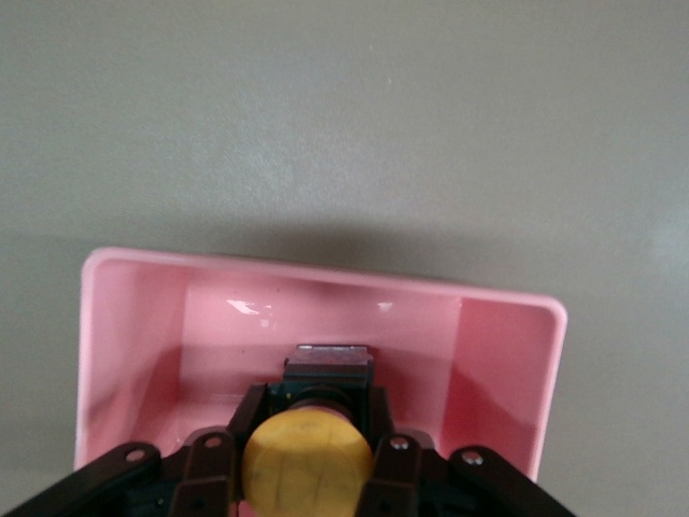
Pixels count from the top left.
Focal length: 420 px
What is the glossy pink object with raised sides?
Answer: It is a rectangular plastic bin.
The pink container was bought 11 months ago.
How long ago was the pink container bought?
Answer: It was bought 11 months ago.
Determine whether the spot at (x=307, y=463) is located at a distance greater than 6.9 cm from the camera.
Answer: Yes
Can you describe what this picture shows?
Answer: A black robot gripper holds a round yellow object over a pink plastic bin on a plain grey surface.
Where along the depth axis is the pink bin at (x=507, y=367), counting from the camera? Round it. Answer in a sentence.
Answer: Measured from the camera, the pink bin at (x=507, y=367) is 16 cm away.
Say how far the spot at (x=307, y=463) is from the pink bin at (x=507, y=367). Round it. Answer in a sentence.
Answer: The Euclidean distance from the spot at (x=307, y=463) to the pink bin at (x=507, y=367) measures 9 cm.
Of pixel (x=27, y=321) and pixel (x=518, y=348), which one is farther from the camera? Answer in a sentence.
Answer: Of pixel (x=518, y=348) and pixel (x=27, y=321), the one farther from the camera is pixel (x=27, y=321).
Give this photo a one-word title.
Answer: Gripper
